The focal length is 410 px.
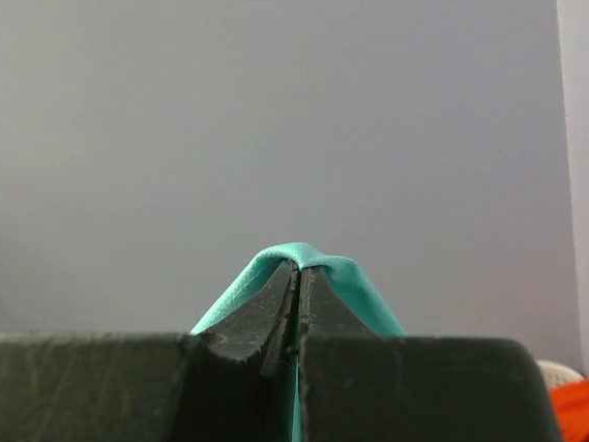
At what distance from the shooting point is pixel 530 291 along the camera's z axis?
28.49 inches

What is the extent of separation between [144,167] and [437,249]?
1.813 ft

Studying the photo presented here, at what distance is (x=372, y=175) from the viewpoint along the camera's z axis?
0.688m

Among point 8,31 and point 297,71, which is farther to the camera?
point 8,31

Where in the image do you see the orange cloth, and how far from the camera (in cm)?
[588,408], 59.7 cm

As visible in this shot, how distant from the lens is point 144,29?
652 mm

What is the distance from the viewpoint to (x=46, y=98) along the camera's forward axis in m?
0.729

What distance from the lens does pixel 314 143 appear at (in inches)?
26.80

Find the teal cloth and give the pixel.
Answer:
[360,284]

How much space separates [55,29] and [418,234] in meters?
0.701

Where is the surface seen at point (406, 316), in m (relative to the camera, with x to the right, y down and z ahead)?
(0.220, 0.187, 0.789)

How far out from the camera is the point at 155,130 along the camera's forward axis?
71.9cm

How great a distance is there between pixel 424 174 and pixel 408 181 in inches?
1.17

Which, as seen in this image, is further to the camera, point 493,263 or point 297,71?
point 493,263

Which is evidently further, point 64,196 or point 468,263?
point 64,196

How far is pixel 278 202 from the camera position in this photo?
0.737 metres

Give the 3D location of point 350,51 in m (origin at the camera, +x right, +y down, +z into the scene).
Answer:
(0.086, -0.260, 0.613)

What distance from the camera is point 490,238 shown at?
696 mm

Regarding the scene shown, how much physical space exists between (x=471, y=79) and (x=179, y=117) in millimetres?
479
